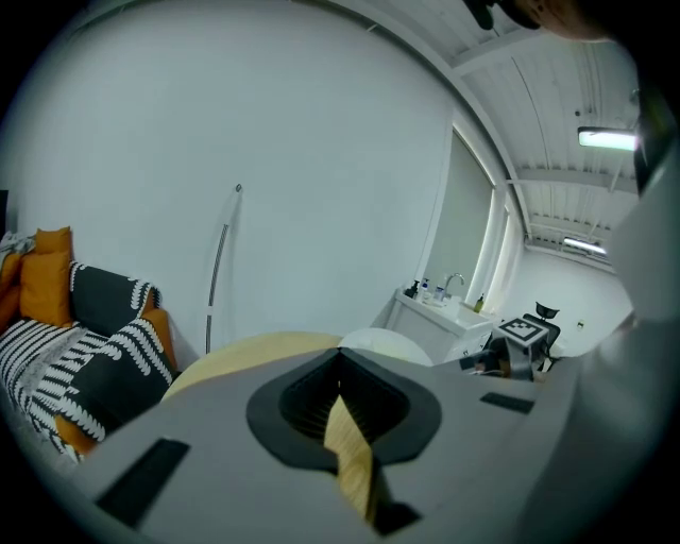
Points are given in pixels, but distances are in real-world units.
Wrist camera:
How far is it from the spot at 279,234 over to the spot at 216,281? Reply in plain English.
Roughly 13.1 inches.

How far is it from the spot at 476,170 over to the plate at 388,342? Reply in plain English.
Roughly 94.2 inches.

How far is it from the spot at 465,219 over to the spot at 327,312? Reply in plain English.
Roughly 69.9 inches.

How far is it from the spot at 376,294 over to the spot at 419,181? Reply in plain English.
Roughly 31.4 inches.

